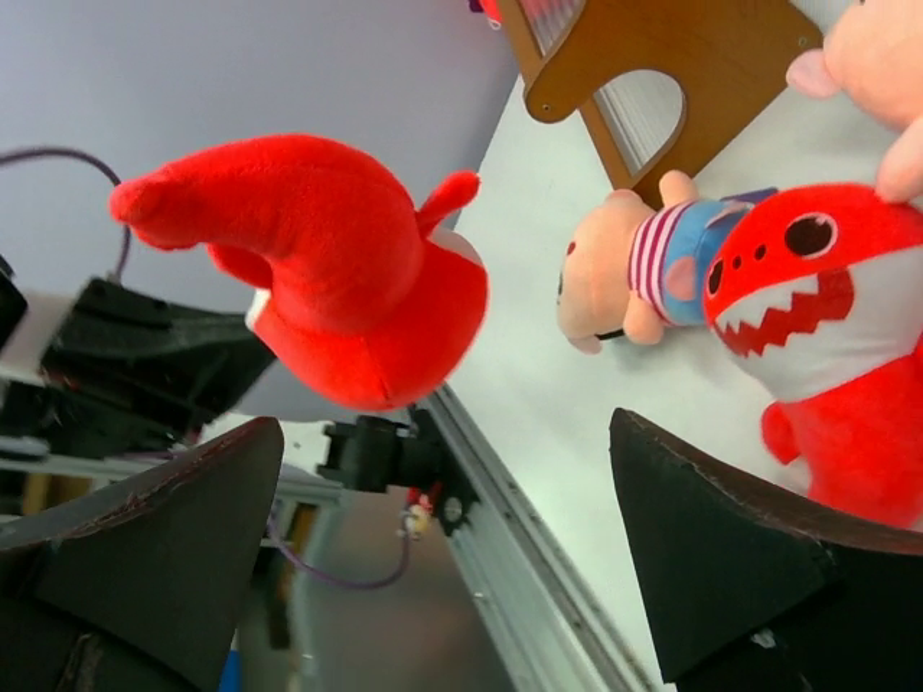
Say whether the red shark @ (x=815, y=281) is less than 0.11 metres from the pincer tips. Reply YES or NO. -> NO.
